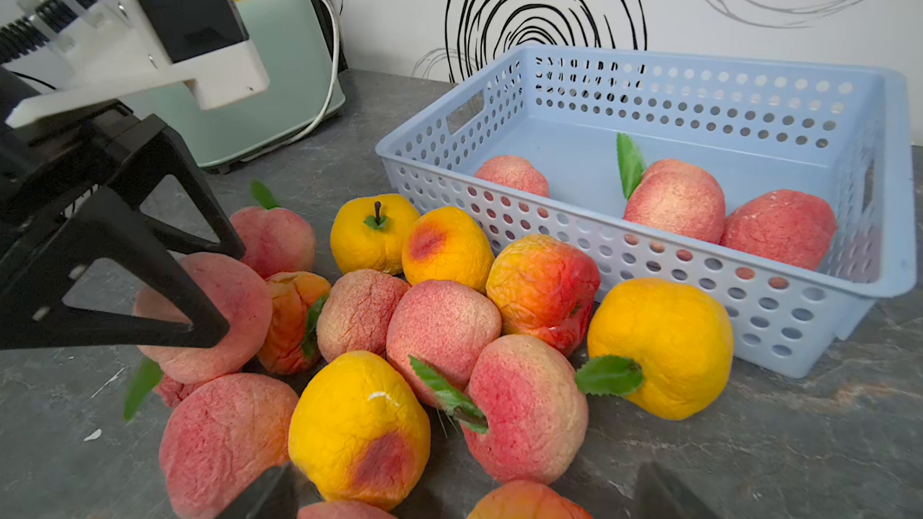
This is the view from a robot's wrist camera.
Input: How much do the fingers need to go left or right to get in line with the leaf at <459, 405>? Use meters. Return JSON. Use signs: + is right.
Output: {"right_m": -0.004}
Input: What is the blue basket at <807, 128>'s position relative to the fingertips, in the tool frame? Use meters. Return JSON. Positive means right and up and forward.
Output: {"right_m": 0.301, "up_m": 0.013, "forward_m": 0.310}
Input: How far does the pink peach at <226, 279> sit from the gripper fingertips? Use meters. Return JSON.
Output: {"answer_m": 0.189}
Input: Along the gripper's pointing direction, how far is the fingertip plane from the leaf at <459, 405>? Use meters. Return JSON.
Output: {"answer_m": 0.088}
Input: How far should I advance the hand so its fingertips are level with the orange peach at <545, 279>? Use meters. Return JSON.
Output: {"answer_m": 0.145}
Input: How far left or right should I steer the arm to line up with the orange peach at <545, 279>? Use meters. Return JSON. Positive means right.
Output: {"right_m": 0.045}
